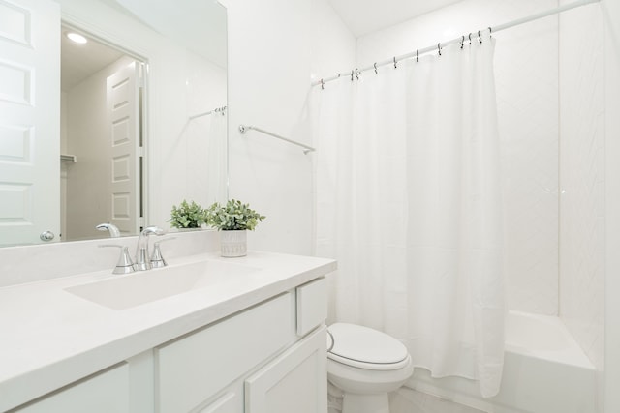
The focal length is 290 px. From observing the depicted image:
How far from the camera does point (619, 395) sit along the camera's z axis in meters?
1.04

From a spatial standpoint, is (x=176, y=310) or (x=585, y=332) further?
(x=585, y=332)

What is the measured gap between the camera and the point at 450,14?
2076 mm

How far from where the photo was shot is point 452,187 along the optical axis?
1429 millimetres

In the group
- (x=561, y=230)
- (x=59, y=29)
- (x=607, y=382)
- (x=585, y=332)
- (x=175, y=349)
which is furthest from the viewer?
(x=561, y=230)

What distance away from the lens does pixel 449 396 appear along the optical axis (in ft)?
5.00

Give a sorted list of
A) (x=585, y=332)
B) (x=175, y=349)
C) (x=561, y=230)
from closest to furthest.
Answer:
(x=175, y=349) → (x=585, y=332) → (x=561, y=230)

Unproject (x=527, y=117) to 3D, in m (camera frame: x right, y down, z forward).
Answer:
(1.44, -0.59, 1.89)

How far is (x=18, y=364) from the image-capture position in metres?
0.33

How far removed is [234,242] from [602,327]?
58.4 inches

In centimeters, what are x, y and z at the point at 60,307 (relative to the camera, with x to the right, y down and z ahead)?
(-46, 19, 53)

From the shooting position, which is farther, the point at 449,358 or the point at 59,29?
the point at 449,358

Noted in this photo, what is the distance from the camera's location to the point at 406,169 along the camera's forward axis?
156 cm

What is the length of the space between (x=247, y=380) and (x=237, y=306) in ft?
0.61

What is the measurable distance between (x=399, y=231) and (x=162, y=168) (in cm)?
119

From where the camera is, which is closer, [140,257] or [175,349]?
[175,349]

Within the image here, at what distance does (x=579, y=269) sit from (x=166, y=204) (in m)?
1.92

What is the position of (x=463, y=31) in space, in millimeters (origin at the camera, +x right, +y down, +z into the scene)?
(1090, -1245, 2035)

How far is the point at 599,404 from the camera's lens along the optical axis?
1.18 metres

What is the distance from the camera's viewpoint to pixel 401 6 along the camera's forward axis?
2080 millimetres

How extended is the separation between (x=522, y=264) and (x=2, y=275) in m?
2.46

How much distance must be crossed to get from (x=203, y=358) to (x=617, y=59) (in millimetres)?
1633

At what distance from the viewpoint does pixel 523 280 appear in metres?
1.90
